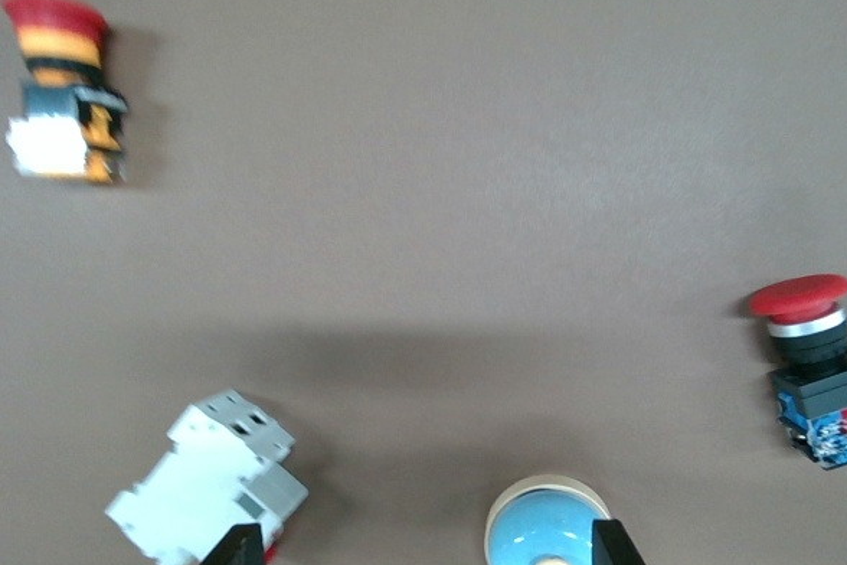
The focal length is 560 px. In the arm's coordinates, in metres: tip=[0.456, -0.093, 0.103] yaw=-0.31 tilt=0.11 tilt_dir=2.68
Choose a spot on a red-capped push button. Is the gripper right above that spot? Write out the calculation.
Red-capped push button: pixel (798, 300)
Where the gripper would land: (465, 425)
Gap right in the image ≈ 0.141 m
Gap up in the image ≈ 0.063 m
Image right, in the arm's axes = (cos(yaw), sin(yaw)) = (cos(-0.31), sin(-0.31)) = (0.952, -0.305)
Image up, in the arm's axes = (-sin(yaw), cos(yaw)) = (0.305, 0.952)
Move = gap right × image right + gap up × image up = 0.141 × (0.952, -0.305) + 0.063 × (0.305, 0.952) = (0.153, 0.017) m
Goal = tip + move = (0.456, -0.093) + (0.153, 0.017) = (0.609, -0.076) m
Distance to move = √(0.153² + 0.017²) = 0.154 m
Lined up (within 0.02 m)? 0.154 ≥ 0.02, so no
